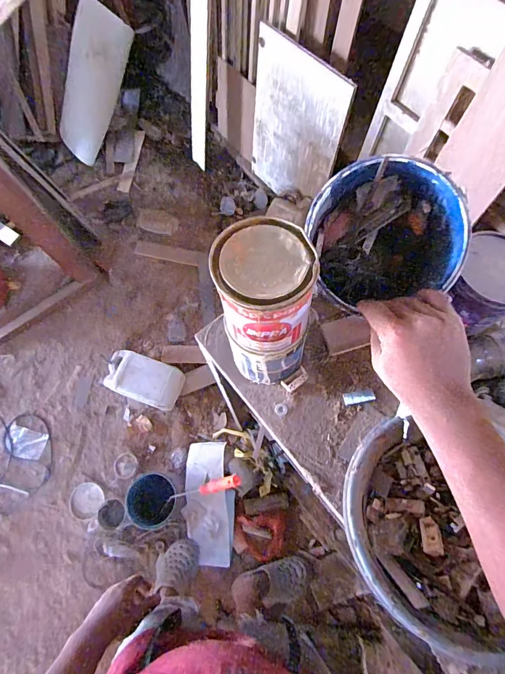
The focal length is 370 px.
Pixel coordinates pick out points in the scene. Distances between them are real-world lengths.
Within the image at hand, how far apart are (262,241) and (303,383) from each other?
25.7 centimetres

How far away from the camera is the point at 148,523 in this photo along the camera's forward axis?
141.4 cm

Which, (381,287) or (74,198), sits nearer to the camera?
(381,287)

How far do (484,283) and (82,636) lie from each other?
0.76 m

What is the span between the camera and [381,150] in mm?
1272

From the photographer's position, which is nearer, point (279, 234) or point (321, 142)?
point (279, 234)

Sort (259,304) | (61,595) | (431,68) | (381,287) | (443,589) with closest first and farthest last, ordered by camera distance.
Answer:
(259,304) < (443,589) < (381,287) < (431,68) < (61,595)

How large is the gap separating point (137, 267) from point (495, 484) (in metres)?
1.76

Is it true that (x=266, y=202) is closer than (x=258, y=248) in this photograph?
No

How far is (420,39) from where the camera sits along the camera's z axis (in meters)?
1.01

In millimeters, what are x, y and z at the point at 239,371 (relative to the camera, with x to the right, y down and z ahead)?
(-20, 55, 588)

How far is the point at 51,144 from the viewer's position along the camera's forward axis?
2.20 m

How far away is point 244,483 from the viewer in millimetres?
1351

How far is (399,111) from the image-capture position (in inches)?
45.03

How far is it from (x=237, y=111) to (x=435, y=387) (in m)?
1.95

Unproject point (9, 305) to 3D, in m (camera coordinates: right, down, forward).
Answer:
(-1.173, -0.154, 1.790)

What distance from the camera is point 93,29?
5.621 ft

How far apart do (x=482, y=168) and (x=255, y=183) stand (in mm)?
1277

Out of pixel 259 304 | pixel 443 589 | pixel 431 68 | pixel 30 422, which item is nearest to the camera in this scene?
pixel 259 304

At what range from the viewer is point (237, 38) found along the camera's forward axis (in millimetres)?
1636

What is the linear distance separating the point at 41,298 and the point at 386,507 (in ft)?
6.07

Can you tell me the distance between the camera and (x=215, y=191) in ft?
6.65

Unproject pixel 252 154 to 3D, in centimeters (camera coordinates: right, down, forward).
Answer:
(0.1, -90.6, 184.3)
